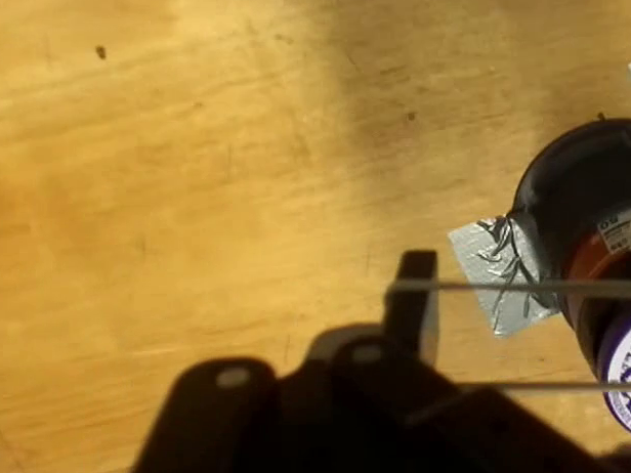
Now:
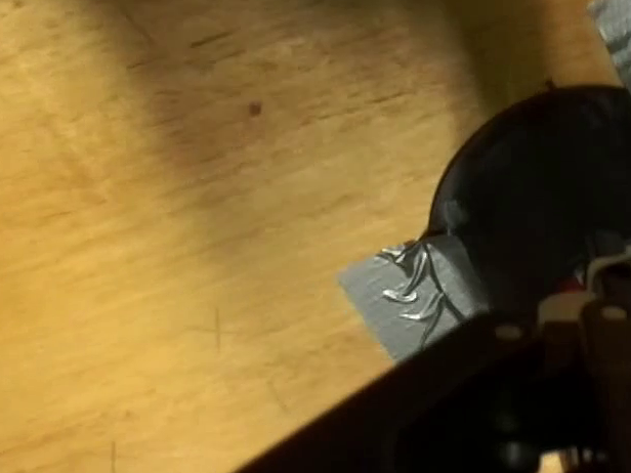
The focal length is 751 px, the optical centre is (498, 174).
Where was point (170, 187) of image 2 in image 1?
[354, 161]
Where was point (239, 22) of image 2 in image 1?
[409, 60]
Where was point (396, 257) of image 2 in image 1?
[489, 226]
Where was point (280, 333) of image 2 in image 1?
hidden
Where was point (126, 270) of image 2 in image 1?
[319, 213]
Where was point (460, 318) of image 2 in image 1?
[529, 278]
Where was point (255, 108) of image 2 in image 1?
[411, 115]
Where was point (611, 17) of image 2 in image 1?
out of view
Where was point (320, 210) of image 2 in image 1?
[443, 187]
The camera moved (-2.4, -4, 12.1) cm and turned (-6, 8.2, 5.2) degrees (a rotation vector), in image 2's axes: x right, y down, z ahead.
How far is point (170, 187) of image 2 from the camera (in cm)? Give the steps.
Same point in image 1: (354, 161)
Lens distortion: small
Without the rotation = (354, 161) rotated by (6, -8.2, -5.2) degrees = (233, 99)
Disparity in y = 99 - 187 = -88 px
Pixels from centre = 99 - 174 = -75 px
Depth = (focal length × move down - pixels from centre × move ahead) / disparity = (751 × (-4) - (-75) × 12.1) / (-88) = (-3004 - (-907.5)) / (-88) = -2096.5 / (-88) = 23.8 cm
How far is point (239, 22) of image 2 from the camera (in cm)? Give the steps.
Same point in image 1: (409, 60)
Lens distortion: small
Without the rotation = (409, 60) rotated by (6, -8.2, -5.2) degrees = (280, -13)
Disparity in x = 280 - 239 = 41 px
Pixels from centre = 280 - 498 = -218 px
Depth = (focal length × move right - pixels from centre × move ahead) / disparity = (751 × (-2.4) - (-218) × 12.1) / 41 = (-1802.4 - (-2637.8)) / 41 = 835.4 / 41 = 20.4 cm
